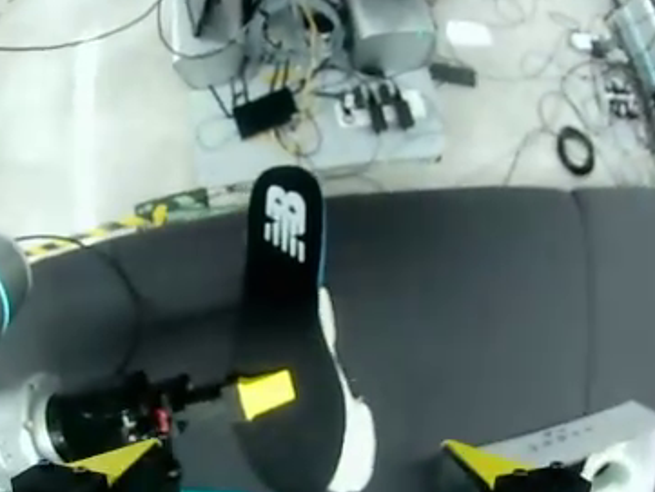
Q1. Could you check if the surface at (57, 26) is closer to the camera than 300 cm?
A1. Yes.

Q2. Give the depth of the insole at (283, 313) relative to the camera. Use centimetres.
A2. It's roughly 27.0 cm from the lens.

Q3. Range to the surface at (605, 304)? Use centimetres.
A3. About 48.0 cm from the camera.

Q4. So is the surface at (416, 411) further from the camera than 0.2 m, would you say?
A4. Yes.

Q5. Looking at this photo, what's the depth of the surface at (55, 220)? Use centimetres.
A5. It's roughly 131.2 cm from the lens.

